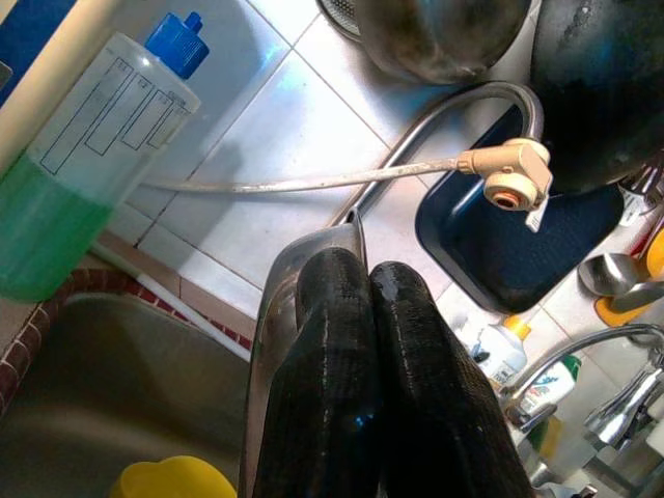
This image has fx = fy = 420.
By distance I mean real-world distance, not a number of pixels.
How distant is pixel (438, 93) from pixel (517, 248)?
22 cm
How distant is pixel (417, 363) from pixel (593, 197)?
58 cm
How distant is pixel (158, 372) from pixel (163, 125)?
25 cm
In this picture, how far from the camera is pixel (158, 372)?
39 cm
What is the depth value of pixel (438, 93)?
48 cm
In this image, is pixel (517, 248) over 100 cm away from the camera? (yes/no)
no
